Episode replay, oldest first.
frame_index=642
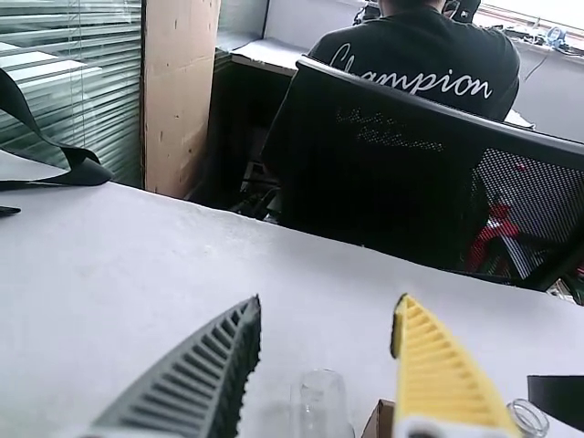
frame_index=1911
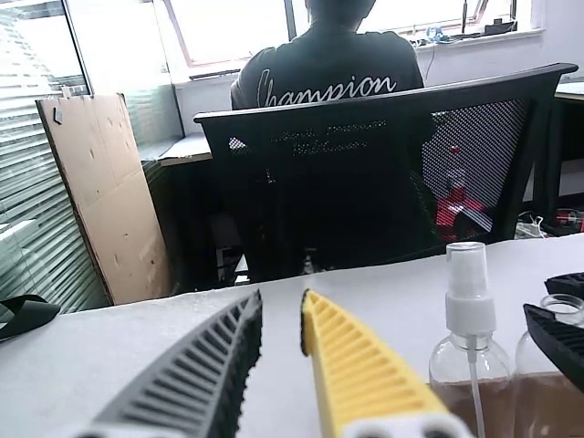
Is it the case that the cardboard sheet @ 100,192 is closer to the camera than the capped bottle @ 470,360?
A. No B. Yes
A
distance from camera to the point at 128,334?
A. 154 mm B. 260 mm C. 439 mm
C
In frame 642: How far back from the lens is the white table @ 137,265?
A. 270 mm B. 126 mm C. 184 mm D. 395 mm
D
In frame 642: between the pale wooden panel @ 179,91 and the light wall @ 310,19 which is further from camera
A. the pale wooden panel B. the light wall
B
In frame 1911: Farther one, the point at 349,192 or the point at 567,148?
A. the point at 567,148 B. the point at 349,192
A
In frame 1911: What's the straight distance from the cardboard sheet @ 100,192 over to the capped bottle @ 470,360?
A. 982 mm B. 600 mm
A
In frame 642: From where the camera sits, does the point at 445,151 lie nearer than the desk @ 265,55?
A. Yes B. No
A
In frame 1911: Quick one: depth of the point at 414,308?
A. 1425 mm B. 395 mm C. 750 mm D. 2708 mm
B
